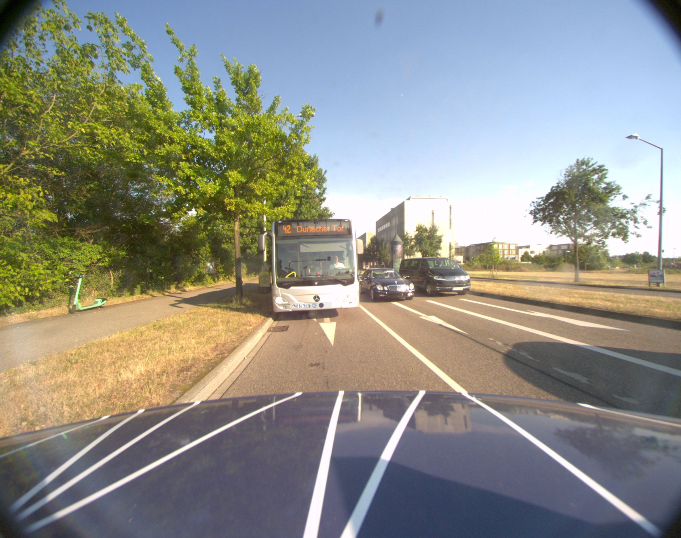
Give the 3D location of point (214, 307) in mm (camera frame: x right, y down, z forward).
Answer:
(-4831, 1350, 9091)

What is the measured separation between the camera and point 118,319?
23.4 feet

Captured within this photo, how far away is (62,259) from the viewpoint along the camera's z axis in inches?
293

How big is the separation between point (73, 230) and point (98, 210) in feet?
3.65

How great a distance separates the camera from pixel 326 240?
678 cm

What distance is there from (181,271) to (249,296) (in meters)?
4.66

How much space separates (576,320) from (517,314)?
1.28 metres

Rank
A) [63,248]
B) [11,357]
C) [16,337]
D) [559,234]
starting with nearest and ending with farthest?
[11,357]
[16,337]
[63,248]
[559,234]

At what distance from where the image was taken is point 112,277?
9.34m

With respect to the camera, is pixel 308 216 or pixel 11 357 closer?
pixel 11 357

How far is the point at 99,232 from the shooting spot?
9.22 metres

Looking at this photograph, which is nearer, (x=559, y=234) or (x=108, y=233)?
(x=108, y=233)

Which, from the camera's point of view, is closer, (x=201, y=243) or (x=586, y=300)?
(x=586, y=300)

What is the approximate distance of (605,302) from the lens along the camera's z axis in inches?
333

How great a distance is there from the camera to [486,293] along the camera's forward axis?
1119 cm

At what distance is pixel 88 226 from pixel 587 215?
30918 mm

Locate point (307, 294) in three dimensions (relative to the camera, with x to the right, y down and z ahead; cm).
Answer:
(-94, 64, 657)

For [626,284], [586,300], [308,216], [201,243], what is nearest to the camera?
[586,300]

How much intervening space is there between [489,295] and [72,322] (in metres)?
14.5

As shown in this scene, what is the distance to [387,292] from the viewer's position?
9.99 meters

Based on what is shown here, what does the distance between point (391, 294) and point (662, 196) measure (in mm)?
21291

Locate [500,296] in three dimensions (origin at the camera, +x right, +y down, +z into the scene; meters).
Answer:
(6.72, 1.04, 10.12)

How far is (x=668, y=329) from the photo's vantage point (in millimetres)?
5257
